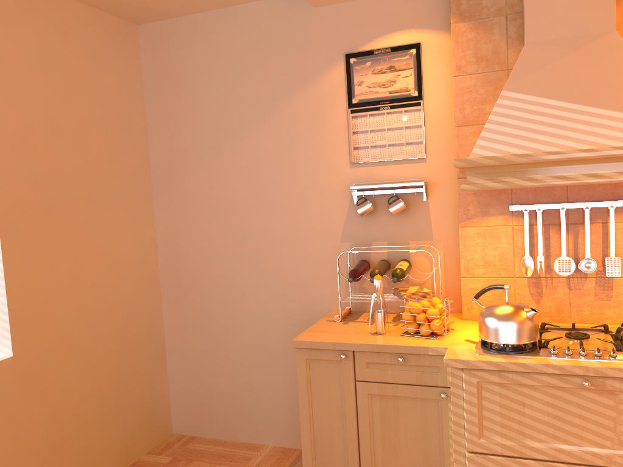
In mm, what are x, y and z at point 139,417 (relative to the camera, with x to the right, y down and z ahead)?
(-1068, 1140, 3341)

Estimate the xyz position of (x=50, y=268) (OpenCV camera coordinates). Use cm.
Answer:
(-133, 18, 274)

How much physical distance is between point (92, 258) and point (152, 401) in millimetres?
1063

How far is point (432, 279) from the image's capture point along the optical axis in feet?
9.63

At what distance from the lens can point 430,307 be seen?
8.34ft

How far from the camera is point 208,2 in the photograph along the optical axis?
312 cm

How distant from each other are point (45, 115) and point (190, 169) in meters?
0.91

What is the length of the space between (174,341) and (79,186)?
3.99 feet

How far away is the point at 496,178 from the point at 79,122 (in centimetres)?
220

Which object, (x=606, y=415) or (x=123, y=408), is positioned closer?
(x=606, y=415)

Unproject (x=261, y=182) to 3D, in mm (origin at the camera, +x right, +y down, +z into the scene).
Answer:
(-302, -305, 3243)

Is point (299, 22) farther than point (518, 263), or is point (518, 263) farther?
point (299, 22)

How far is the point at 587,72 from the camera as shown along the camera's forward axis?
2150 millimetres

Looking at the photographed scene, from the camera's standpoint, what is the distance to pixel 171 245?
3.51 meters

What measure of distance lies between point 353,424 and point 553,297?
114cm

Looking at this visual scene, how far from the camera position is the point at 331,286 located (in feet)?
10.3

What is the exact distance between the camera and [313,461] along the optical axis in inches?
104

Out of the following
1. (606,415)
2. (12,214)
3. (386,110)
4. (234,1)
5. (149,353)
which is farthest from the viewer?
(149,353)

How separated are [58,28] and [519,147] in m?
2.38

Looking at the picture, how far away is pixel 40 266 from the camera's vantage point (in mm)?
2686

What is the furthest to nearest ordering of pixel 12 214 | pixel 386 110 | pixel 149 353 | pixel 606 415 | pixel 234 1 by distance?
pixel 149 353
pixel 234 1
pixel 386 110
pixel 12 214
pixel 606 415

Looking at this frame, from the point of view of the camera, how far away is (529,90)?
2.21 meters

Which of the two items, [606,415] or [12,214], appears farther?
[12,214]
